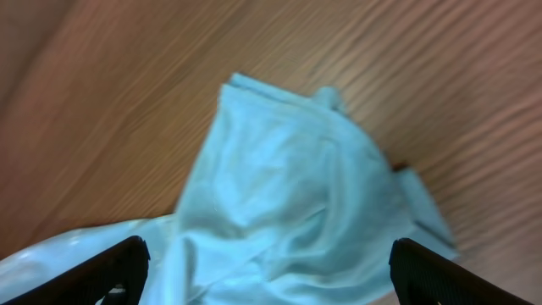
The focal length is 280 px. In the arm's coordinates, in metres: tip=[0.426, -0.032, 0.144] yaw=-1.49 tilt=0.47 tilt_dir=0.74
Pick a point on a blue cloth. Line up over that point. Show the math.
Blue cloth: pixel (298, 207)
Where the gripper would land: (321, 182)
Gap right in the picture ≈ -0.020 m
Gap up in the picture ≈ -0.024 m
Picture right, in the arm's axes = (cos(yaw), sin(yaw)) = (cos(-1.49), sin(-1.49)) = (0.081, -0.997)
Picture up, in the arm's axes = (-sin(yaw), cos(yaw)) = (0.997, 0.081)
Move = gap right × picture right + gap up × picture up = -0.020 × (0.081, -0.997) + (-0.024) × (0.997, 0.081) = (-0.026, 0.018) m
Goal = tip + move = (0.426, -0.032) + (-0.026, 0.018) = (0.400, -0.014) m
Length of the move = √((-0.026)² + 0.018²) = 0.032 m
Already lined up (within 0.02 m)? 0.032 ≥ 0.02, so no
